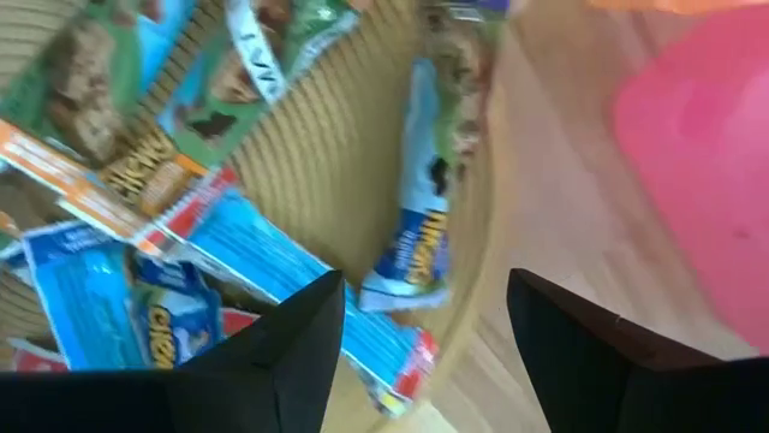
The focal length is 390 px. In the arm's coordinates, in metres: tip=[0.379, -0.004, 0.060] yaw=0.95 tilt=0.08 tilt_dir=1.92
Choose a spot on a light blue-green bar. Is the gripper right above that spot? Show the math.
Light blue-green bar: at (411, 257)
Going straight down, the gripper lands at: (412, 231)
Gap right in the picture ≈ 0.000 m
Gap up in the picture ≈ -0.012 m
Picture right, in the arm's axes = (cos(yaw), sin(yaw)) = (cos(0.95), sin(0.95)) = (0.582, 0.813)
Picture up, in the arm's axes = (-sin(yaw), cos(yaw)) = (-0.813, 0.582)
Move = gap right * picture right + gap up * picture up = 0.000 * (0.582, 0.813) + (-0.012) * (-0.813, 0.582) = (0.010, -0.007) m
Goal = tip + move = (0.379, -0.004) + (0.010, -0.007) = (0.389, -0.011) m
Length of the move = sqrt(0.010^2 + (-0.007)^2) = 0.012 m
Lined up (within 0.02 m)? 0.012 < 0.02, so yes
